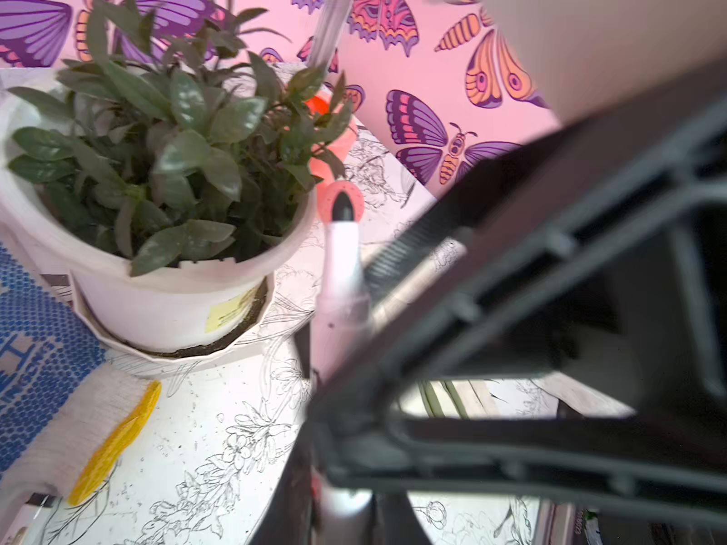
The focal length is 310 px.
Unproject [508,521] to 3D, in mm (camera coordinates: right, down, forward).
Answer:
(141, 230, 320)

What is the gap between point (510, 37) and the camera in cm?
8.4

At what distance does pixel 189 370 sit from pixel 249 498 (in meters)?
0.103

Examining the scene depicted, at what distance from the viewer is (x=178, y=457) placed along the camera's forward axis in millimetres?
213

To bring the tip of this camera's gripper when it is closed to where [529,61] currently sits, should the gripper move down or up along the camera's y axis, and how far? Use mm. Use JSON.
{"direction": "up", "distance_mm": 101}

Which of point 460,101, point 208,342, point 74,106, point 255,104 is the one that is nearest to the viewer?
point 255,104

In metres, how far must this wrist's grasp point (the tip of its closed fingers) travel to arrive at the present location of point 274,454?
0.186

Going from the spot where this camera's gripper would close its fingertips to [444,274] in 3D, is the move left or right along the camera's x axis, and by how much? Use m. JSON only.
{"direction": "right", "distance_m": 0.022}

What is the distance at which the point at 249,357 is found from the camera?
273mm

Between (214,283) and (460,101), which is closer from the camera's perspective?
(214,283)

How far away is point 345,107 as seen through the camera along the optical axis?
0.183 metres

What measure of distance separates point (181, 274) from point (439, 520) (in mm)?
297

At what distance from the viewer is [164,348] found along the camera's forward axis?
226mm

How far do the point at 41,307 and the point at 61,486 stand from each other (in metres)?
0.116

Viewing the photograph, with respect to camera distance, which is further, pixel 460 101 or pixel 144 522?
pixel 460 101

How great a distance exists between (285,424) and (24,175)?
228mm

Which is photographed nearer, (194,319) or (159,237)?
(159,237)

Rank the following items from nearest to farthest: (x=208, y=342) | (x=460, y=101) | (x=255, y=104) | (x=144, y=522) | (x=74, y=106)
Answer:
1. (x=255, y=104)
2. (x=74, y=106)
3. (x=144, y=522)
4. (x=208, y=342)
5. (x=460, y=101)

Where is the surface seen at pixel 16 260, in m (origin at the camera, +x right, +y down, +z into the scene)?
(-0.269, -0.008, 0.214)

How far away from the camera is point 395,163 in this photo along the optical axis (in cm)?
57.8

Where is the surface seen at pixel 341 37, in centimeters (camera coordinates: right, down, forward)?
(-4.7, -44.1, 60.4)

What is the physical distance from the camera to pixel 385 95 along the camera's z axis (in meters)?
0.605

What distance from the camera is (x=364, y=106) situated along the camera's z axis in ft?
2.102

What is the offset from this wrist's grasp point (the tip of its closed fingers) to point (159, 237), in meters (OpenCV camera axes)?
(-0.078, -0.063, 0.028)

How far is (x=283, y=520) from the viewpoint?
0.205 feet

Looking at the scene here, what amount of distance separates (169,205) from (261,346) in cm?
17.9
